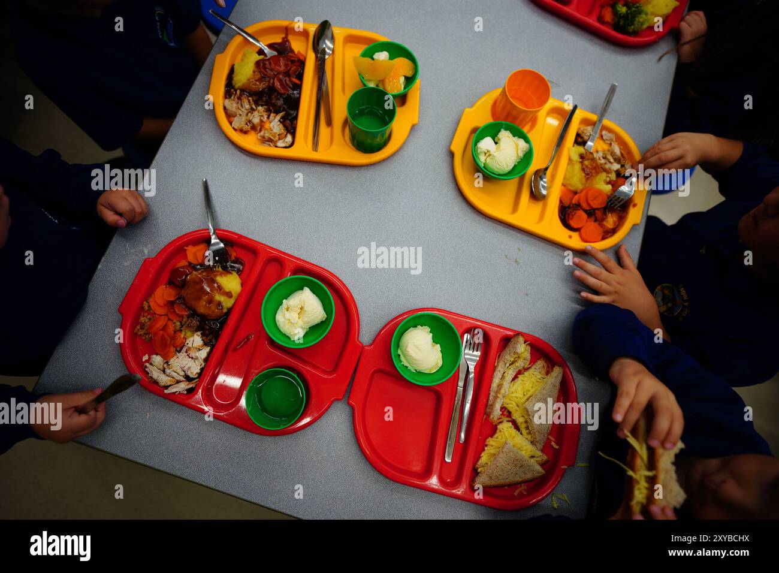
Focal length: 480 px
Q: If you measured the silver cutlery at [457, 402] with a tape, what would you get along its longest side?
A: approximately 0.189 metres
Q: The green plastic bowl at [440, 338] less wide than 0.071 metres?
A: no
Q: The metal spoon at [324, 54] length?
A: approximately 0.172 metres
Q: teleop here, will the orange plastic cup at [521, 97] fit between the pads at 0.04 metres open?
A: no
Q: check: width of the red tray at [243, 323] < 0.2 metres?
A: no
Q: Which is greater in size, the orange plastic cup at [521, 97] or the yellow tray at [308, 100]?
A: the yellow tray
